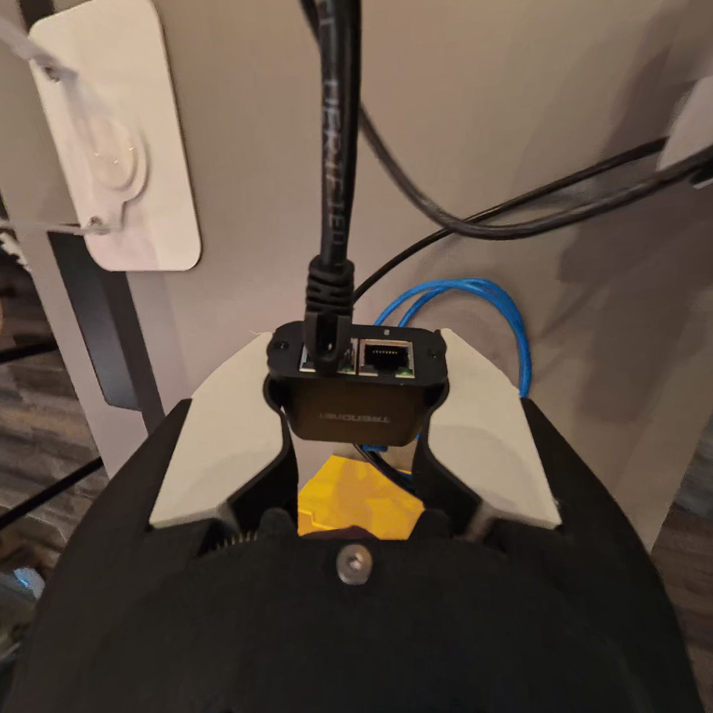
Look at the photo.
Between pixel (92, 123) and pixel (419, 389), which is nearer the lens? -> pixel (419, 389)
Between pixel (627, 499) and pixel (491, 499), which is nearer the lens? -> pixel (491, 499)
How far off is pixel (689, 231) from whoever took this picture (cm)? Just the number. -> 19.6
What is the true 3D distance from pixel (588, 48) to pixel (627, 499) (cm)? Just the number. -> 34.2
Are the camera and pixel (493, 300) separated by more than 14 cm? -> yes
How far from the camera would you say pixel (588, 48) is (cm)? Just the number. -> 18.3
